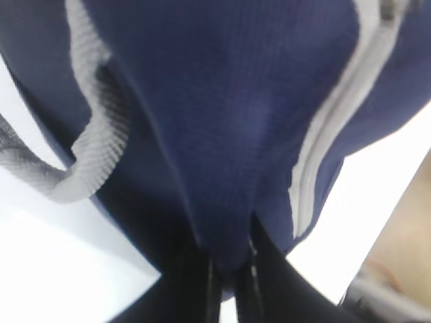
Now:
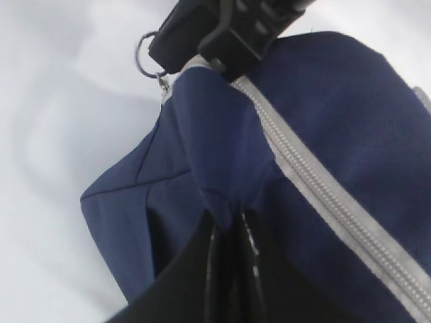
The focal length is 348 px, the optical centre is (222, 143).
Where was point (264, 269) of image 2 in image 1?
on the gripper
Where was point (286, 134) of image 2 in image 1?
out of view
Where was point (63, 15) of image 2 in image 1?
out of view
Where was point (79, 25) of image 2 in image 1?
out of view
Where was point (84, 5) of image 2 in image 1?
out of view
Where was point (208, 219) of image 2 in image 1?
on the gripper
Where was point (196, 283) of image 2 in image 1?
on the gripper
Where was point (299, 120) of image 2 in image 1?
out of view
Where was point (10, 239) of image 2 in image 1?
out of view
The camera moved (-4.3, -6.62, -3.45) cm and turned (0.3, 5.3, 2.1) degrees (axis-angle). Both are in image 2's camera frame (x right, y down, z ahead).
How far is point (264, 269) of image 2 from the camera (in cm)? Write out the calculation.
In image 1: it moves with the camera, so can't triangulate
Depth by eye ≈ 8.0 cm
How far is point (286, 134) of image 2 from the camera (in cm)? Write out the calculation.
In image 1: out of view, so can't triangulate
Depth by eye ≈ 12.9 cm
